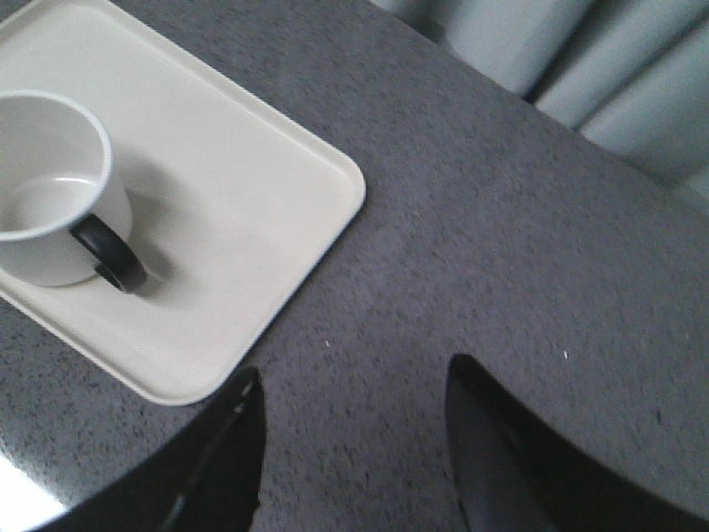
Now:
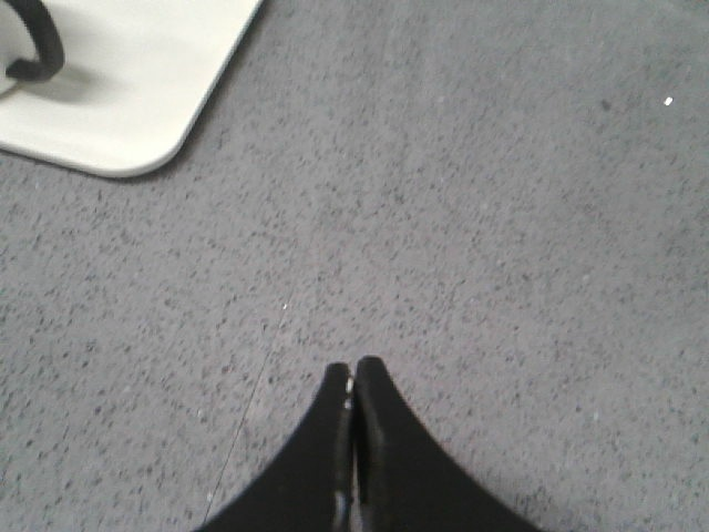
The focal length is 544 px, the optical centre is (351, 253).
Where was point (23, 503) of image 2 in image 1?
out of view
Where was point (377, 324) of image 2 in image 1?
out of view
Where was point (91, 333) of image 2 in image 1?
out of view
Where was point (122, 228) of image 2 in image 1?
hidden
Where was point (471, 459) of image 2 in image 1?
out of view
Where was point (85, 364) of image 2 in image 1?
out of view
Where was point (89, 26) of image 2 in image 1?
[187, 201]
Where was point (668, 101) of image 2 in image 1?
out of view
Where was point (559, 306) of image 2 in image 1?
out of view
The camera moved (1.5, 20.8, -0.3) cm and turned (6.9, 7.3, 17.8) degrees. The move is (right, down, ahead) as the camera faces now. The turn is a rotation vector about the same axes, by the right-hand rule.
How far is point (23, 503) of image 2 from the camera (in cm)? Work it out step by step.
In image 1: out of view, so can't triangulate
Estimated depth ≈ 21.9 cm
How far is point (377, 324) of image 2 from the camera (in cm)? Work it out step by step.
In image 1: out of view, so can't triangulate
Estimated depth ≈ 28.1 cm
